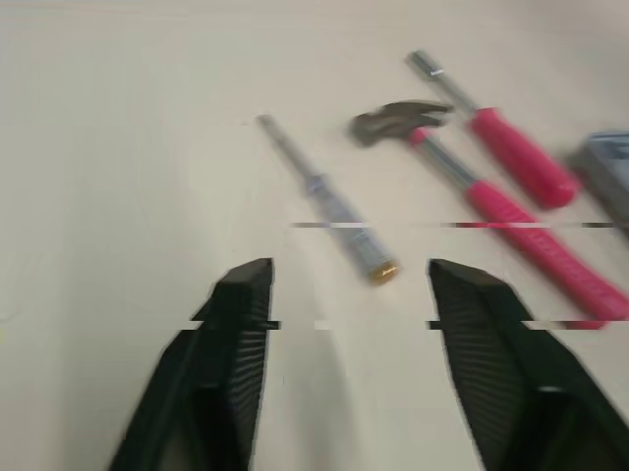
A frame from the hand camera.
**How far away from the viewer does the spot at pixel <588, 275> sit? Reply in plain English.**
The depth is 20.5 centimeters.

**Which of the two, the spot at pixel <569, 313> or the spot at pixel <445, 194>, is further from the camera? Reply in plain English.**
The spot at pixel <445, 194>, it's more distant.

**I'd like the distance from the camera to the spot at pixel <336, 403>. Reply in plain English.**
Looks like 15.2 centimeters.

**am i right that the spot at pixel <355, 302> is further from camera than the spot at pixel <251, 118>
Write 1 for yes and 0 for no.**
0

